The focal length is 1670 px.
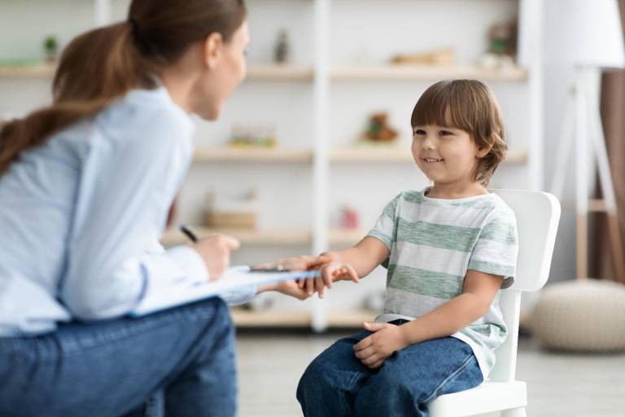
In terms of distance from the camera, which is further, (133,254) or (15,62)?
(15,62)

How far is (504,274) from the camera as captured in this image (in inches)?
113

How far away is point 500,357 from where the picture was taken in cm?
311

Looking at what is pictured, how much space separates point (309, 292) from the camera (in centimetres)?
310

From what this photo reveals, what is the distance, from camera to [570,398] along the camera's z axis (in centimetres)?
538

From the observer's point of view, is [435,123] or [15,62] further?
[15,62]

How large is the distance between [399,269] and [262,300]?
4.97m

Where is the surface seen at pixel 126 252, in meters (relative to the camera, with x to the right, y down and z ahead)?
(-0.25, 0.06, 2.23)

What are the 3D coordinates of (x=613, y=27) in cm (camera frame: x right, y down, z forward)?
(128, -77, 710)

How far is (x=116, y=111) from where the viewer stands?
232cm

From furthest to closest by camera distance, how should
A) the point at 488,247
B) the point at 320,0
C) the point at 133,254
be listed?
the point at 320,0, the point at 488,247, the point at 133,254

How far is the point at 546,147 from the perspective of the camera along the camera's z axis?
27.8 ft

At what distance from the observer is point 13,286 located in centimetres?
224

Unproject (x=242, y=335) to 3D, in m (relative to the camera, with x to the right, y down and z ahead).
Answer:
(-0.34, 0.60, 7.93)

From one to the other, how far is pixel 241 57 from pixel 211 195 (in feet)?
17.6

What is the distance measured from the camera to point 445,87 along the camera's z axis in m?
3.04

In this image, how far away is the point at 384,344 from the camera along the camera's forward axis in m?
2.85

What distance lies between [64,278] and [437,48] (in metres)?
5.94

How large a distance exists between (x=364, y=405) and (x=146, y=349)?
54 cm

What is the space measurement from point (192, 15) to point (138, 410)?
61cm

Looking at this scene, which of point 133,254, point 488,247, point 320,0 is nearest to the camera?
point 133,254

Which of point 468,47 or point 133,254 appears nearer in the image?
point 133,254

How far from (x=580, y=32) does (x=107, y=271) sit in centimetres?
521
